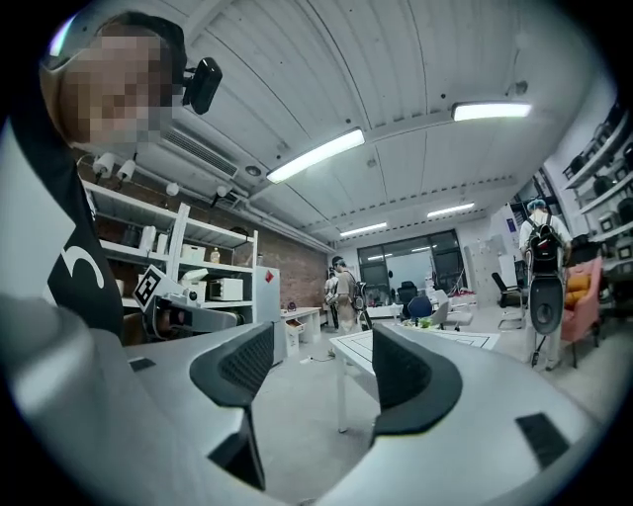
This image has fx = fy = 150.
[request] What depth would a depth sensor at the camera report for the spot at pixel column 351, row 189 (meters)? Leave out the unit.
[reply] 2.73
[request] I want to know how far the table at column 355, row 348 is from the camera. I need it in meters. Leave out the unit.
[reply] 0.74
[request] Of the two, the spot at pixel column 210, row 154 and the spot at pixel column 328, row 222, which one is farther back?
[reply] spot at pixel column 328, row 222
